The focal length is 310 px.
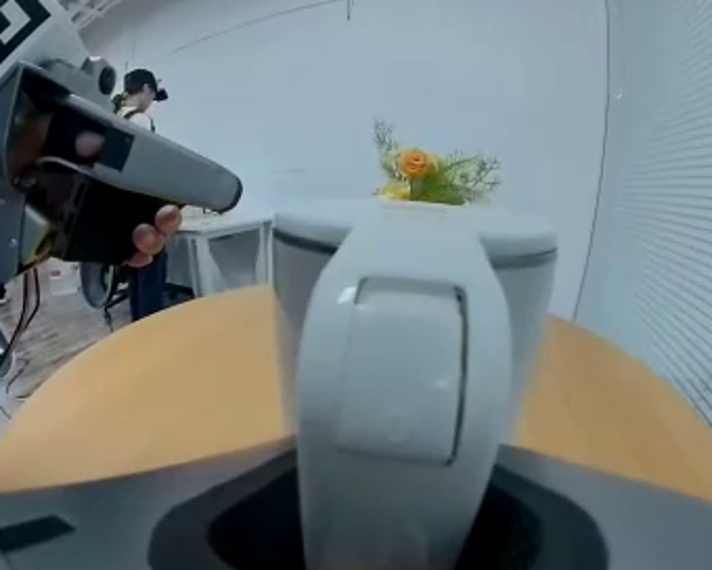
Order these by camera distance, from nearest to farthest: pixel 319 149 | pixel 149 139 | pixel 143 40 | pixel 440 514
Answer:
pixel 440 514, pixel 149 139, pixel 319 149, pixel 143 40

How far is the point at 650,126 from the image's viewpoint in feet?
2.065

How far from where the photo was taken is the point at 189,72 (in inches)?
84.37

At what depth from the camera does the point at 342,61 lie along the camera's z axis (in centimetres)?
164.6

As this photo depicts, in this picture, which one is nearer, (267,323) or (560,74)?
(267,323)

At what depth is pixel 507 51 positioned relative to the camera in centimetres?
125.1

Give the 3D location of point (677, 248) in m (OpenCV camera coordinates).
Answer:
(0.728, -0.076, 0.509)

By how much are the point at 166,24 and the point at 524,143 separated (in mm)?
3116

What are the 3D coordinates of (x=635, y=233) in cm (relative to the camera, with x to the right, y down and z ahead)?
(83.1, -14.7, 72.9)

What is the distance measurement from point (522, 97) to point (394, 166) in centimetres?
132.2

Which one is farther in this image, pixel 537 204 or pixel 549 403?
pixel 537 204

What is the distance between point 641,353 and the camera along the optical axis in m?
0.613

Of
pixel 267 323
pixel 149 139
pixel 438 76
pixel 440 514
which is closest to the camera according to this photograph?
pixel 440 514

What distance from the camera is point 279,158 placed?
202.0 centimetres

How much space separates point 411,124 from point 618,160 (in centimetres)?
107.0

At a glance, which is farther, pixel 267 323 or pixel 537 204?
pixel 537 204

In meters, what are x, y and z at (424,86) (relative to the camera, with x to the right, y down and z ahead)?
(0.352, -1.073, 1.502)

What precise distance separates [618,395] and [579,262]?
115.8cm

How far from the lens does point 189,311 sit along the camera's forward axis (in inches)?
26.07

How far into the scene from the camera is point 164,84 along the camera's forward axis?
229.6cm

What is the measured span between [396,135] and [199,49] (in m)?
1.847

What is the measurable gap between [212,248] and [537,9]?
273.4 cm

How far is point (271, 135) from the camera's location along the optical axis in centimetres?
199.4
